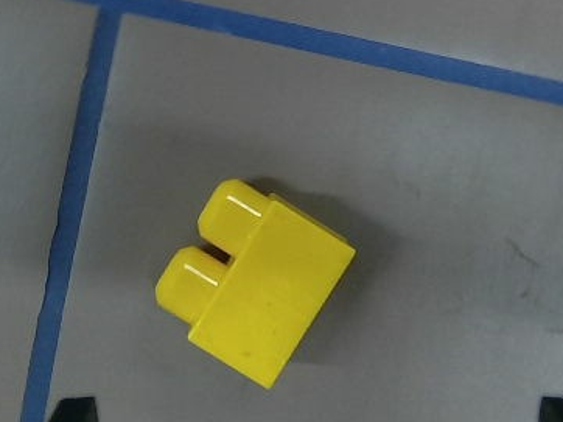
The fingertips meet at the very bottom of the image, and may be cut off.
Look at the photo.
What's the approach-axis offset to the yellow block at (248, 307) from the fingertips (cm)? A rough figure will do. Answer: 11
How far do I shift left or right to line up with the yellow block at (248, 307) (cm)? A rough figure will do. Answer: left by 2
